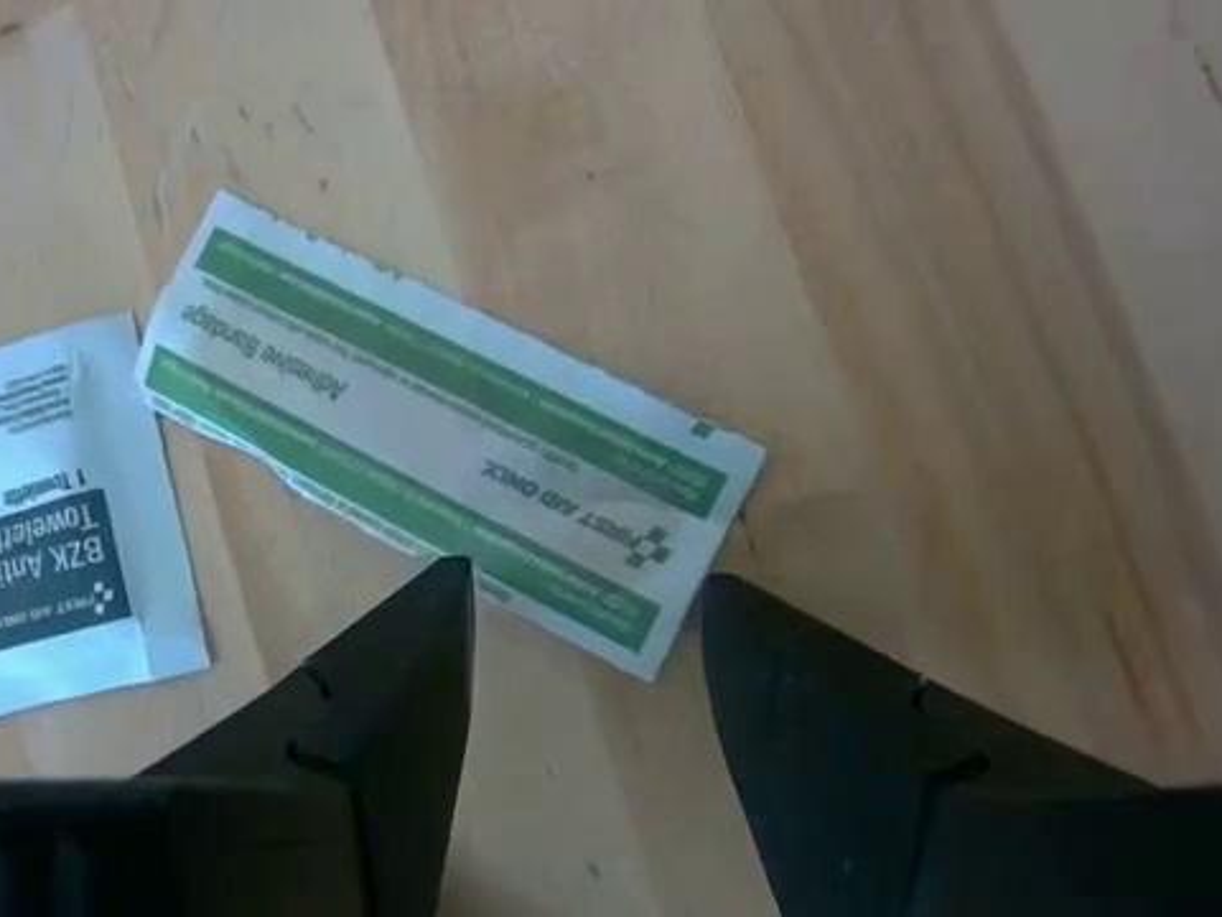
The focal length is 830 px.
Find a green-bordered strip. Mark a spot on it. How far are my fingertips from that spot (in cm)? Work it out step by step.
Where the fingertips would meet: pixel (585, 609), depth: about 11.0 cm
Green-bordered strip: pixel (413, 508), depth: about 10.4 cm
Ahead = object depth - fingertip depth = 10.4 - 11.0 = -0.6 cm
Right of the fingertips: about -2.2 cm
Down from the fingertips: about -1.4 cm
Straight-line distance = sqrt(ahead^2 + right^2 + down^2) = sqrt((-0.6)^2 + (-2.2)^2 + (-1.4)^2) = 2.7 cm
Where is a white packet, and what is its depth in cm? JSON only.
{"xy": [47, 589], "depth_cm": 11.5}
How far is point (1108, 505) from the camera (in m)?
0.087
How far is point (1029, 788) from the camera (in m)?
0.057
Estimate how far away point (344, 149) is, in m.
0.104
